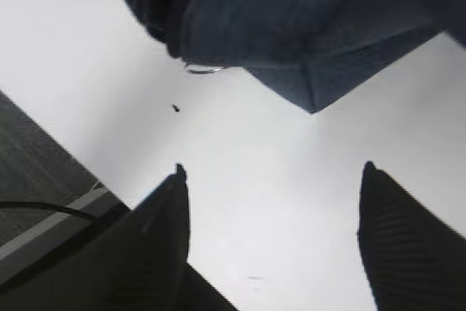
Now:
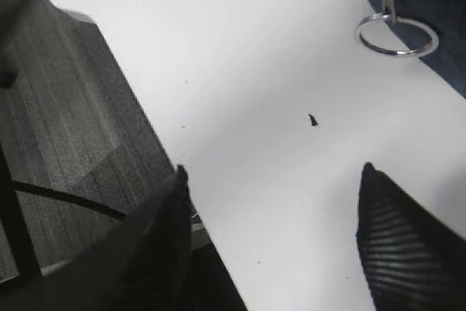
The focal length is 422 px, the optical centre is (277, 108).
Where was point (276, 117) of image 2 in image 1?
[150, 113]
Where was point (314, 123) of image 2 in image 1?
[177, 110]
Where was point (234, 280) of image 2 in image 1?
hidden
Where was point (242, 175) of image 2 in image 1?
[134, 160]
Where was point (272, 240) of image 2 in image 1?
hidden
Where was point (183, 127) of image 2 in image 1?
[76, 133]
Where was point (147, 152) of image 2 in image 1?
[25, 131]
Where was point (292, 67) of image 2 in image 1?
[153, 72]
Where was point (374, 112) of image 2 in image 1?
[218, 97]
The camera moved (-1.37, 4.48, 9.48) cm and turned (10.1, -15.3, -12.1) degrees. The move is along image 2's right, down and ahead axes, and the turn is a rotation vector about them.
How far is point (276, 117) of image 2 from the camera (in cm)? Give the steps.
In image 1: (150, 113)
Lens distortion: small
With the camera's turn undone = (150, 113) rotated by (-10.1, 15.3, 12.1) degrees = (259, 172)
Parallax in y = 172 - 117 = 55 px
Pixels from centre = 172 - 108 = 64 px
Depth = (focal length * move down - pixels from centre * move ahead) / parallax = (422 * 4.48 - 64 * 9.48) / 55 = (1890.56 - 606.72) / 55 = 1283.84 / 55 = 23.3 cm
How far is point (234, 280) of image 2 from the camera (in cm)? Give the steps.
In image 1: hidden, so can't triangulate
Depth by eye ~ 21.3 cm
